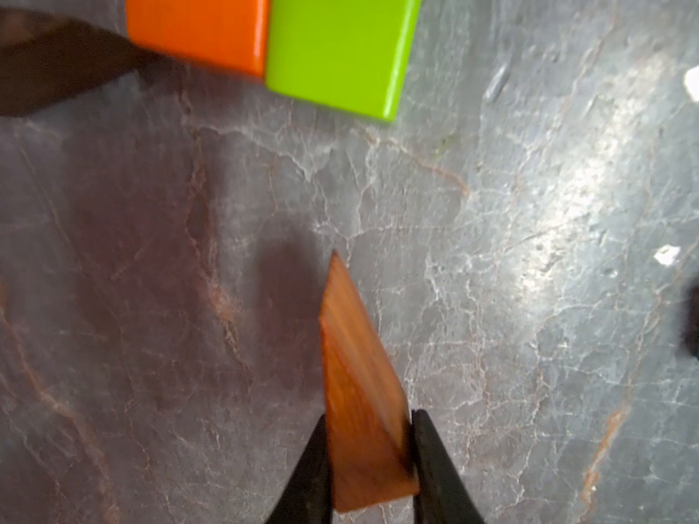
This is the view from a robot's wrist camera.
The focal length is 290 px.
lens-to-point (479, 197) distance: 4 inches
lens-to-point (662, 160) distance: 3 inches
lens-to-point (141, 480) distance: 7 inches
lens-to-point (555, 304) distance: 4 inches
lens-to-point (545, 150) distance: 3 inches
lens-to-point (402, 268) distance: 4 inches
